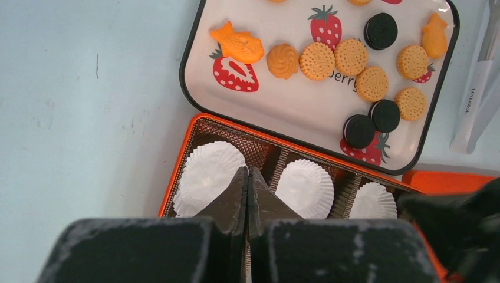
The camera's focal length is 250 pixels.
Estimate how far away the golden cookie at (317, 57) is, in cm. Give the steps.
True size ≈ 4.7 cm
Endpoints: (317, 42), (317, 80)
Size in the image = 80 - 42 = 38 px
Depth = focal length · true size / size in the image = 250 · 4.7 / 38 = 30.9 cm
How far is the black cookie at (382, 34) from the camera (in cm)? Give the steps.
True size ≈ 4.5 cm
Endpoints: (373, 16), (388, 46)
Size in the image = √((388 - 373)² + (46 - 16)²) = 34 px
Depth = focal length · true size / size in the image = 250 · 4.5 / 34 = 33.1 cm
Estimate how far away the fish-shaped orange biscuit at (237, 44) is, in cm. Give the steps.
True size ≈ 6.4 cm
Endpoints: (212, 30), (261, 57)
Size in the image = √((261 - 212)² + (57 - 30)²) = 56 px
Depth = focal length · true size / size in the image = 250 · 6.4 / 56 = 28.6 cm
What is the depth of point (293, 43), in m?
0.319
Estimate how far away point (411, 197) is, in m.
0.262
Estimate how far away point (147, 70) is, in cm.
28.1
